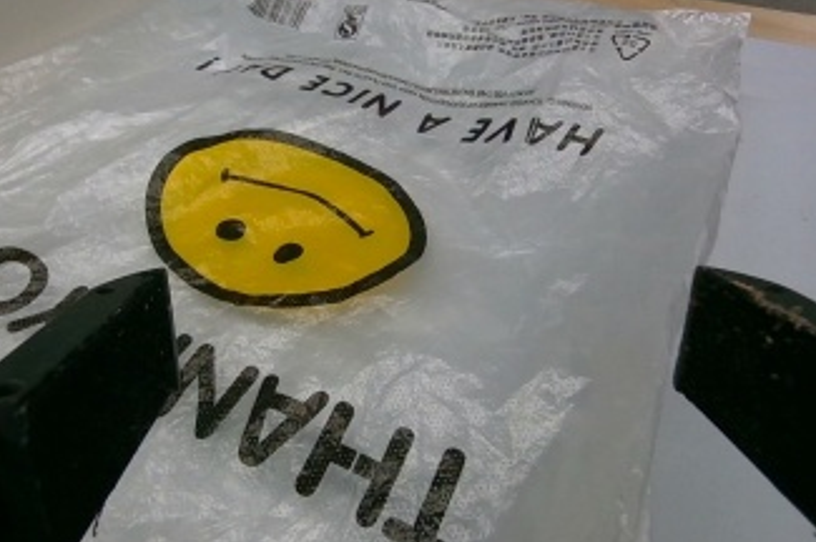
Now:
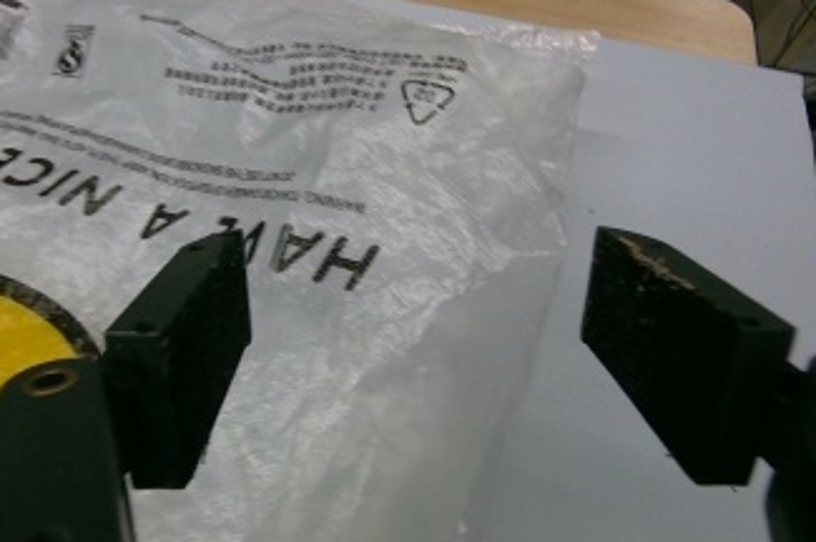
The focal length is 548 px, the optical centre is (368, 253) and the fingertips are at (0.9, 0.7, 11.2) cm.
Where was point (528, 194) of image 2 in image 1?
[707, 98]
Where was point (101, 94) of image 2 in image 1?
[375, 48]
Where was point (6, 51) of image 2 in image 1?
[298, 23]
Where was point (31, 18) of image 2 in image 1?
[316, 2]
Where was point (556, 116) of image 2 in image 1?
[723, 60]
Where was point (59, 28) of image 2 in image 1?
[339, 8]
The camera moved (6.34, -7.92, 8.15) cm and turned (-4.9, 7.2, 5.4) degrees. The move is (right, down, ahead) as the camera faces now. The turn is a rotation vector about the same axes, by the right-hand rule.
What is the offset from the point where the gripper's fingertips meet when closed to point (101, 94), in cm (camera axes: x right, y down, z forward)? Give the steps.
In image 1: (375, 48)
Lens distortion: small
With the camera's turn undone = (375, 48) rotated by (4.9, -7.2, -5.4) degrees = (282, -6)
Disparity in x = 282 - 101 = 181 px
Pixels from centre = 282 - 368 = -86 px
Depth = (focal length * move right - pixels from centre * move ahead) / disparity = (548 * 6.34 - (-86) * 8.15) / 181 = (3474.32 - (-700.9)) / 181 = 4175.22 / 181 = 23.1 cm
Right of the camera = (x - centre x) * depth / focal length = (101 - 368) * 23.1 / 548 = -11.3 cm
Down from the camera = (y - centre y) * depth / focal length = (94 - 253) * 23.1 / 548 = -6.7 cm
From the fingertips = (right, down, depth) - fingertips = (-11.3, -6.7, 23.1) - (0.9, 0.7, 11.2) = (-12.2, -7.4, 11.9) cm
Would the fingertips close on that exact spot? no
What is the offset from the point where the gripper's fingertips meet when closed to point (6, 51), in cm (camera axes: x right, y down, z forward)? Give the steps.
In image 1: (298, 23)
Lens distortion: small
With the camera's turn undone = (298, 23) rotated by (4.9, -7.2, -5.4) degrees = (197, -30)
Disparity in x = 197 - 6 = 191 px
Pixels from centre = 197 - 368 = -171 px
Depth = (focal length * move right - pixels from centre * move ahead) / disparity = (548 * 6.34 - (-171) * 8.15) / 191 = (3474.32 - (-1393.65)) / 191 = 4867.97 / 191 = 25.5 cm
Right of the camera: about -17.1 cm
Down from the camera: about -9.5 cm
From the fingertips = (right, down, depth) - fingertips = (-17.1, -9.5, 25.5) - (0.9, 0.7, 11.2) = (-18.0, -10.2, 14.3) cm
Would the fingertips close on that exact spot? no
